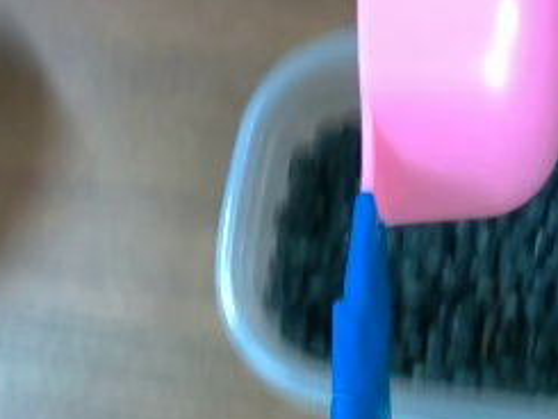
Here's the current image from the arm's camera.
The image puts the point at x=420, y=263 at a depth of 25.4 centimetres.
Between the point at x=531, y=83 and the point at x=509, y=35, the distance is 0.9 centimetres.
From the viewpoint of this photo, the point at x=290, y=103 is 23.7 centimetres away.
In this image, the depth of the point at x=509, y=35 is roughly 11.7 centimetres.
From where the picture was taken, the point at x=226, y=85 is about 31.9 centimetres away.
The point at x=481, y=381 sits 23.2 centimetres from the camera.
